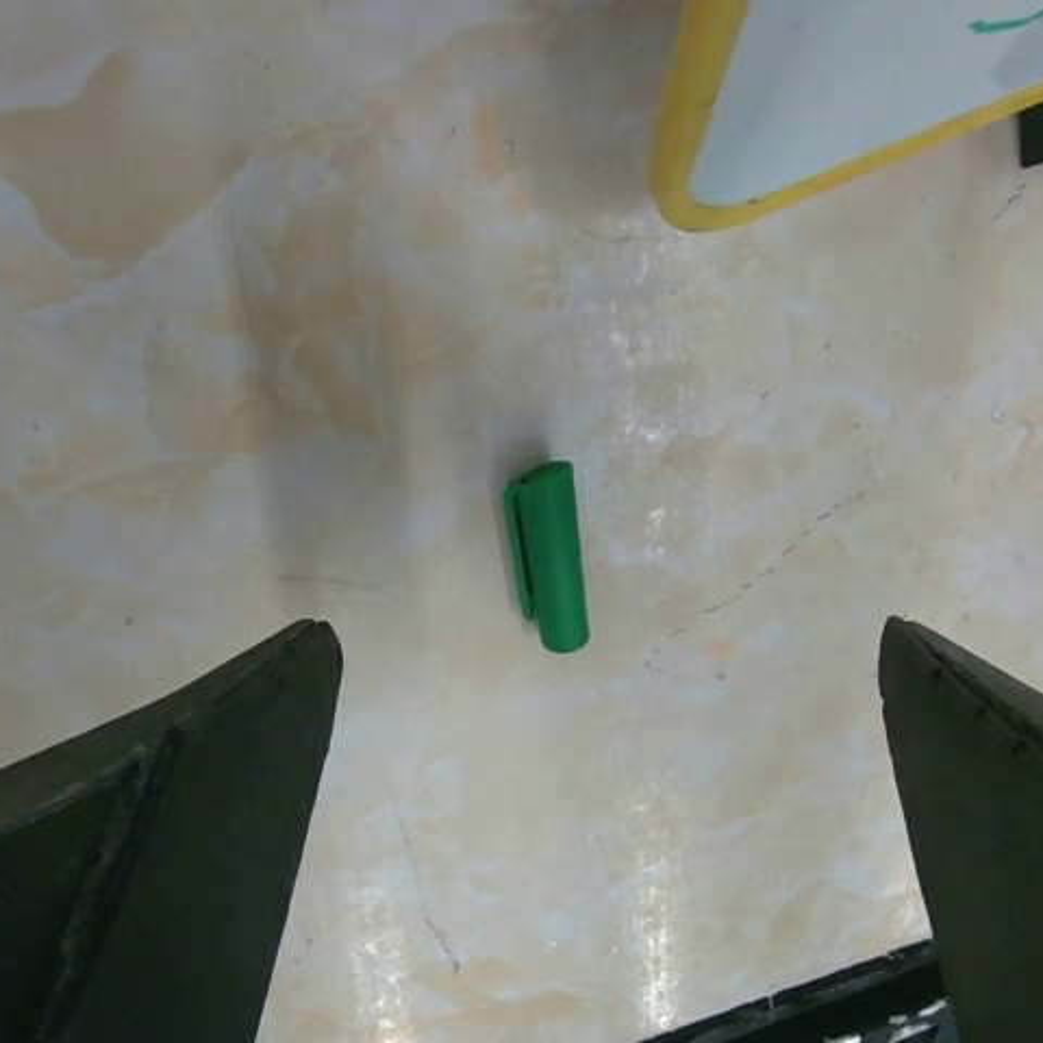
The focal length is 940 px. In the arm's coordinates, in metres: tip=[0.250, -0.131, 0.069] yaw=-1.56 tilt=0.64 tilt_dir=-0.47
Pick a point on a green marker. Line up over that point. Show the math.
Green marker: at (542, 498)
Spot straight below the gripper: (525, 544)
Error right in the image ≈ 0.003 m
Error up in the image ≈ 0.010 m
Image right, in the arm's axes = (cos(yaw), sin(yaw)) = (cos(-1.56), sin(-1.56)) = (0.011, -1.000)
Image up, in the arm's axes = (-sin(yaw), cos(yaw)) = (1.000, 0.011)
Move = error right × image right + error up × image up = 0.003 × (0.011, -1.000) + 0.010 × (1.000, 0.011) = (0.010, -0.003) m
New position = tip + move = (0.250, -0.131) + (0.010, -0.003) = (0.260, -0.134) m
Length of the move = √(0.010² + (-0.003)²) = 0.010 m
Already lined up (within 0.02 m)? 0.010 < 0.02, so yes
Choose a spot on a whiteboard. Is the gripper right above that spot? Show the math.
Whiteboard: at (818, 85)
Spot straight below the gripper: (525, 544)
Error right in the image ≈ 0.035 m
Error up in the image ≈ 0.084 m
Image right, in the arm's axes = (cos(yaw), sin(yaw)) = (cos(-1.56), sin(-1.56)) = (0.011, -1.000)
Image up, in the arm's axes = (-sin(yaw), cos(yaw)) = (1.000, 0.011)
Move = error right × image right + error up × image up = 0.035 × (0.011, -1.000) + 0.084 × (1.000, 0.011) = (0.084, -0.034) m
New position = tip + move = (0.250, -0.131) + (0.084, -0.034) = (0.334, -0.165) m
Length of the move = √(0.084² + (-0.034)²) = 0.091 m
Lined up (within 0.02 m)? 0.091 ≥ 0.02, so no
